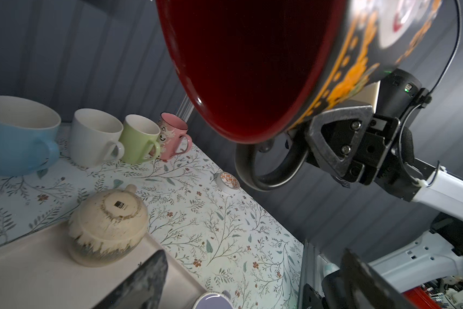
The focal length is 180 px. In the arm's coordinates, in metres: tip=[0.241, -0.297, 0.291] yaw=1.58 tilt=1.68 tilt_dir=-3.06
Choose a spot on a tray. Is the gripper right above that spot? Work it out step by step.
Tray: at (43, 284)
Spot straight below the gripper: (253, 258)
Offset right in the picture: about -0.153 m
Offset up in the picture: about 0.095 m, after correcting for the viewing angle (in raw pixels, the point is below the landing spot)
Picture right, in the arm's axes = (cos(yaw), sin(yaw)) = (cos(1.58), sin(1.58)) = (-0.009, 1.000)
Picture up, in the arm's axes = (-sin(yaw), cos(yaw)) = (-1.000, -0.009)
Move = offset right * picture right + offset up * picture up = -0.153 * (-0.009, 1.000) + 0.095 * (-1.000, -0.009) = (-0.094, -0.154) m
New position = tip + move = (0.241, -0.297) + (-0.094, -0.154) = (0.147, -0.451) m
Length of the move = sqrt((-0.094)^2 + (-0.154)^2) = 0.180 m
Lined up (within 0.02 m)? 0.180 >= 0.02, so no
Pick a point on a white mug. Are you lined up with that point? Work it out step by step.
White mug: at (95, 146)
Spot straight below the gripper: (253, 258)
Offset right in the picture: about -0.260 m
Offset up in the picture: about 0.285 m
Picture right, in the arm's axes = (cos(yaw), sin(yaw)) = (cos(1.58), sin(1.58)) = (-0.009, 1.000)
Picture up, in the arm's axes = (-sin(yaw), cos(yaw)) = (-1.000, -0.009)
Move = offset right * picture right + offset up * picture up = -0.260 * (-0.009, 1.000) + 0.285 * (-1.000, -0.009) = (-0.283, -0.263) m
New position = tip + move = (0.241, -0.297) + (-0.283, -0.263) = (-0.042, -0.560) m
Length of the move = sqrt((-0.283)^2 + (-0.263)^2) = 0.386 m
Lined up (within 0.02 m)? 0.386 >= 0.02, so no
